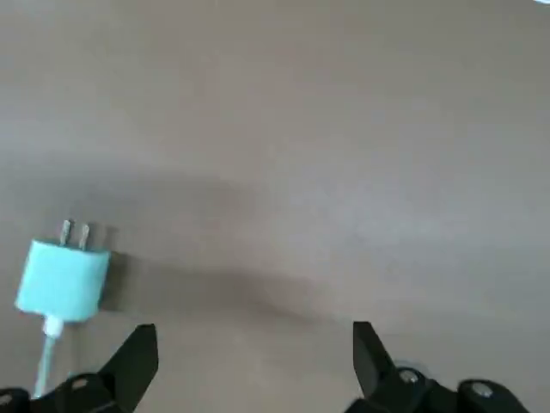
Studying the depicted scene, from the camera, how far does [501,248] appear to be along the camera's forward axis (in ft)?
0.800

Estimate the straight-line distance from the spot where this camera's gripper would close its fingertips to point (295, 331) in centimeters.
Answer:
8.8

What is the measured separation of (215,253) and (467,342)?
195mm

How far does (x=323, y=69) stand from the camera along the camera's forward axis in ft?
0.775

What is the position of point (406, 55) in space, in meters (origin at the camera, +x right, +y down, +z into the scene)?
(0.095, -0.111, 0.240)

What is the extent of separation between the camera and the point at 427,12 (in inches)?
9.47

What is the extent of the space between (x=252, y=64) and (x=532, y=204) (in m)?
0.230

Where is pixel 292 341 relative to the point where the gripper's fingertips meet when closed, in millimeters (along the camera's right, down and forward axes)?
(20, 39, 79)

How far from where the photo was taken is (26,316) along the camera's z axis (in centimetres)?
22.6

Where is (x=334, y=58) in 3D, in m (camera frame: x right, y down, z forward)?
(0.042, -0.106, 0.237)

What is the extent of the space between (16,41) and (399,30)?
10.44 inches

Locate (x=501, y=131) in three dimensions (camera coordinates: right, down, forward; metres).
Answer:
(0.167, -0.057, 0.244)

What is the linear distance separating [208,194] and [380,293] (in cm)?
14.1

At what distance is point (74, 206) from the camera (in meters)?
0.226

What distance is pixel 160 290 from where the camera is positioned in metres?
0.230

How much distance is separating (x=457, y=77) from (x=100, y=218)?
0.899 ft

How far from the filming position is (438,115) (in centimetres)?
24.1

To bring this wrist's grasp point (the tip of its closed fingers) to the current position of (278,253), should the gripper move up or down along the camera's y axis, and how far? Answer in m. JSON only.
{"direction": "up", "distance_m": 0.023}

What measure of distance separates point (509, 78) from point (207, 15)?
0.737ft

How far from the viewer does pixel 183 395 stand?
23.0cm

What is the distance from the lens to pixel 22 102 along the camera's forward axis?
22.4cm

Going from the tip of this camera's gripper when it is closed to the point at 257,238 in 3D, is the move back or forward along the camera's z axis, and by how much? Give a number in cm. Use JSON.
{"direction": "forward", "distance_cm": 7.8}
